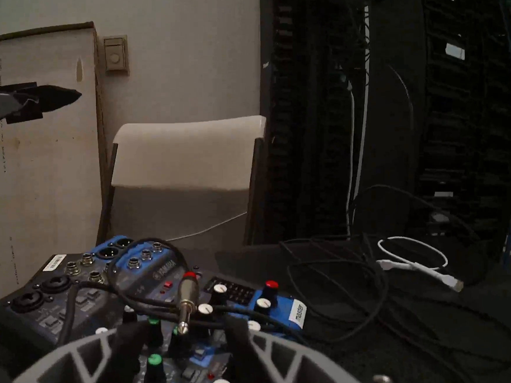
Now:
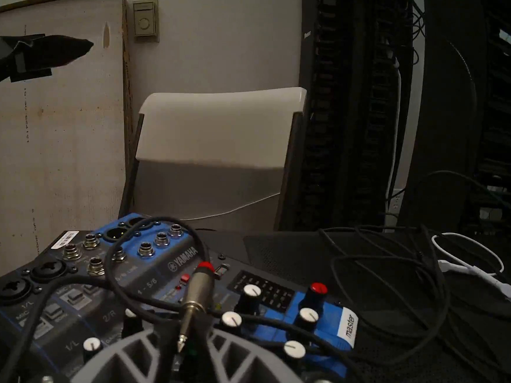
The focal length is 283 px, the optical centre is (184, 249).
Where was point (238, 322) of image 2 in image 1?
[210, 310]
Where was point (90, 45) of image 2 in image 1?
[77, 93]
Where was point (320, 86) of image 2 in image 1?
[279, 112]
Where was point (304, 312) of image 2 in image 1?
[259, 301]
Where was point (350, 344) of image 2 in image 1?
[300, 325]
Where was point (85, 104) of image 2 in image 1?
[61, 135]
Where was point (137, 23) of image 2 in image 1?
[108, 58]
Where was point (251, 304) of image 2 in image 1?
[221, 300]
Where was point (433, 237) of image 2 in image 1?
[379, 242]
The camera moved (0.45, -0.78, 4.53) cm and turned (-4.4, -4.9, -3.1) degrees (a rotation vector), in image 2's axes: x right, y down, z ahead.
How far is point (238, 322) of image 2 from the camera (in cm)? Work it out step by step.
In image 1: (210, 310)
Lens distortion: small
With the camera's turn undone = (210, 310) rotated by (4.4, 4.9, 3.1) degrees = (231, 290)
Shift in y = 290 − 322 = -32 px
Pixels from centre = 290 − 249 = 41 px
Depth = (focal length × move down − pixels from centre × move ahead) ÷ shift = (283 × (-0.78) − 41 × 4.53) ÷ (-32) = (-220.74 − 185.73) ÷ (-32) = -406.47 ÷ (-32) = 12.7 cm
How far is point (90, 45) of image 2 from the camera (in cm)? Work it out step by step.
In image 1: (77, 93)
Lens distortion: too large to triangulate
Depth by eye ≈ 20.3 cm
